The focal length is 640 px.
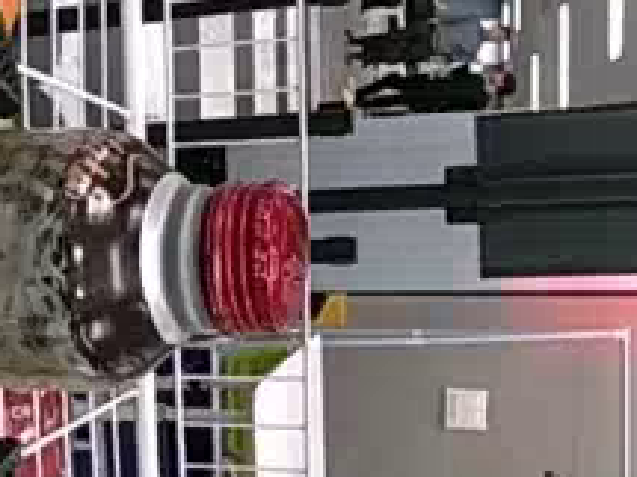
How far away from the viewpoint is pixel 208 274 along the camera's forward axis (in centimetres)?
14.1

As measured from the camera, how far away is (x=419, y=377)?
197.4cm

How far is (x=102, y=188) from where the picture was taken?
0.136 metres

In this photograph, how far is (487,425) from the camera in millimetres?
1926

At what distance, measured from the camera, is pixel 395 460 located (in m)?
1.984

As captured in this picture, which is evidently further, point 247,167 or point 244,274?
point 247,167

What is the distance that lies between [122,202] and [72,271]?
1.9 cm

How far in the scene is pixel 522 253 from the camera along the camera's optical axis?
1.275 m

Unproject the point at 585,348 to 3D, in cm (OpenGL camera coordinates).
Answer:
(75.7, -31.6, -186.5)

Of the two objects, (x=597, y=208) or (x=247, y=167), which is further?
(x=247, y=167)

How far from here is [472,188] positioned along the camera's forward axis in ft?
4.009

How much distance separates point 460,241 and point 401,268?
19.4 centimetres

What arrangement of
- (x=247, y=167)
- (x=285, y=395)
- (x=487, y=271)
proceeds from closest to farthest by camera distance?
(x=285, y=395) → (x=487, y=271) → (x=247, y=167)

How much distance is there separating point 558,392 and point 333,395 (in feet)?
2.186

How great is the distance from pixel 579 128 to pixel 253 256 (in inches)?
49.38

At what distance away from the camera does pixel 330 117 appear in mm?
1526

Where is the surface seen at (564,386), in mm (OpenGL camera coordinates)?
(706, -430, -1876)

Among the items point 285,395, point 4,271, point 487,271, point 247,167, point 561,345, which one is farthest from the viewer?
point 247,167

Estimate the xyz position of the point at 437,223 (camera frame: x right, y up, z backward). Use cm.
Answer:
(35.6, 4.2, -198.5)

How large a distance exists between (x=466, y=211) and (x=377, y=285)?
0.819 metres

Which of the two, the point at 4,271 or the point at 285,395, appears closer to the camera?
the point at 4,271

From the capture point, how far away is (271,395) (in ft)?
3.602

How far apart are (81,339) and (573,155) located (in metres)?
1.237
